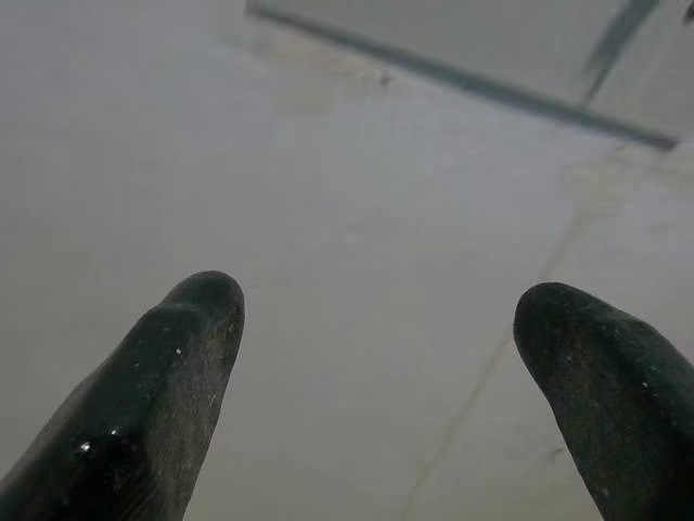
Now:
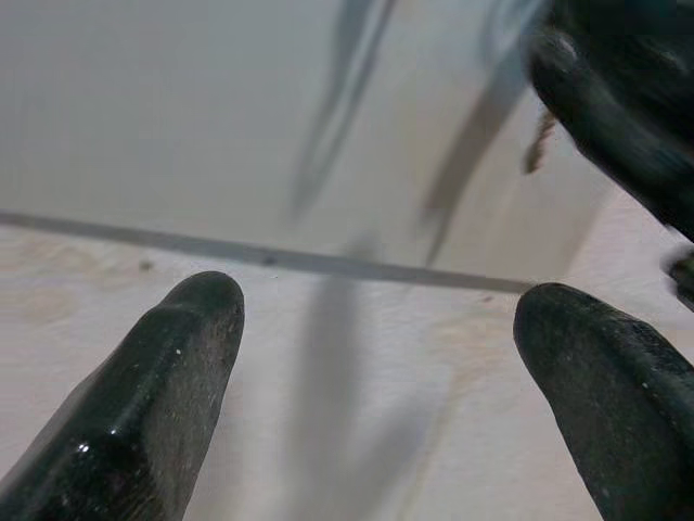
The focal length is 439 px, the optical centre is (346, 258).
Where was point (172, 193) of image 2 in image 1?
[465, 38]
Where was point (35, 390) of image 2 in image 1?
[331, 176]
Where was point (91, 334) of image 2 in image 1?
[378, 139]
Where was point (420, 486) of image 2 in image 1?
hidden
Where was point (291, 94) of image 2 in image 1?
out of view
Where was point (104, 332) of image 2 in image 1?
[387, 138]
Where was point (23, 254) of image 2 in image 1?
[360, 73]
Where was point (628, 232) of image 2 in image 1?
out of view
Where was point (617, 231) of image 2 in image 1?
out of view
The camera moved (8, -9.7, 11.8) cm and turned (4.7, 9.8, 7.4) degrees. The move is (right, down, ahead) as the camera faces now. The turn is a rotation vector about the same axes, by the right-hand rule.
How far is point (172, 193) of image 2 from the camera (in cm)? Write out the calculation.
Same point in image 1: (465, 38)
Lens distortion: small
Without the rotation = (465, 38) rotated by (-4.7, -9.8, -7.4) degrees = (360, 78)
Shift in x = 360 - 172 = 188 px
Pixels from centre = 360 - 346 = 14 px
Depth = (focal length × move right - pixels from centre × move ahead) / shift = (439 × 8 - 14 × 11.8) / 188 = (3512 - 165.2) / 188 = 3346.8 / 188 = 17.8 cm
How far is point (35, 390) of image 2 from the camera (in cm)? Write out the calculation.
Same point in image 1: (331, 176)
Lens distortion: small
Without the rotation = (331, 176) rotated by (-4.7, -9.8, -7.4) degrees = (247, 219)
Shift in x = 247 - 35 = 212 px
Pixels from centre = 247 - 346 = -99 px
Depth = (focal length × move right - pixels from centre × move ahead) / shift = (439 × 8 - (-99) × 11.8) / 212 = (3512 - (-1168.2)) / 212 = 4680.2 / 212 = 22.1 cm
